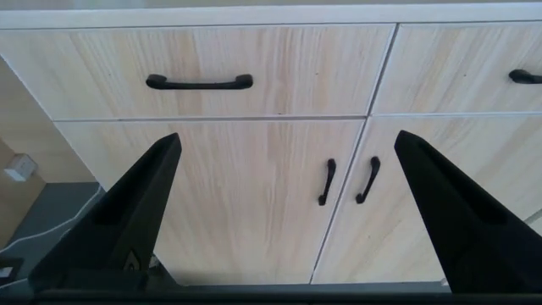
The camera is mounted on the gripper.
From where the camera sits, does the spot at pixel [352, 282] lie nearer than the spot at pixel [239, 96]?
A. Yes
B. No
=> B. No
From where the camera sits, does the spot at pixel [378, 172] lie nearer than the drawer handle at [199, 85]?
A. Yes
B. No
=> B. No
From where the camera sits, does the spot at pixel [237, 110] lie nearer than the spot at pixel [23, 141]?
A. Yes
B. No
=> A. Yes
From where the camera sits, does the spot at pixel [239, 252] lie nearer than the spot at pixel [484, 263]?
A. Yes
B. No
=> B. No
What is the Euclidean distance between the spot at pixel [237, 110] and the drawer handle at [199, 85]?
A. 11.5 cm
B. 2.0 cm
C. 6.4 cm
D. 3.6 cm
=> C. 6.4 cm
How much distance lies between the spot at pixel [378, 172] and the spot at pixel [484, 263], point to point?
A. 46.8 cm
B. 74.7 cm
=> A. 46.8 cm
